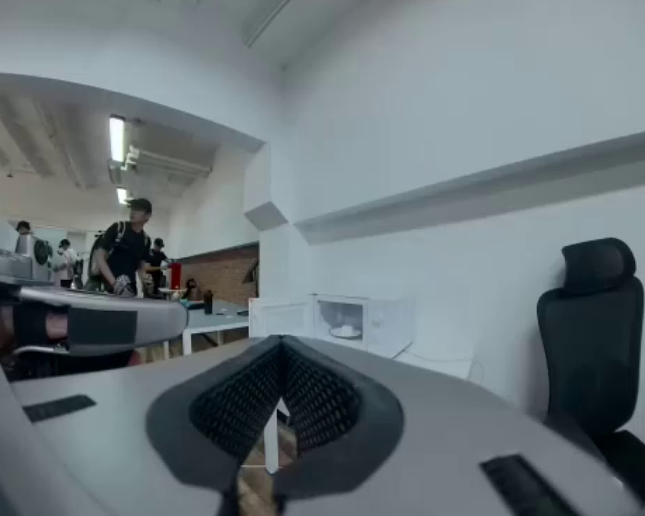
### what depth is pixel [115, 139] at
171.3 centimeters

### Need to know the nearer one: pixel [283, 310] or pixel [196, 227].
pixel [283, 310]

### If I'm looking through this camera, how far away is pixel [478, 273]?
86.5 centimeters

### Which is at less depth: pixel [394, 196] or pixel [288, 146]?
pixel [394, 196]

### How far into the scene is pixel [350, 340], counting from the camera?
98.0 centimeters

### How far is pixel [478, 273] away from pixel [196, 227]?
370.0 centimeters

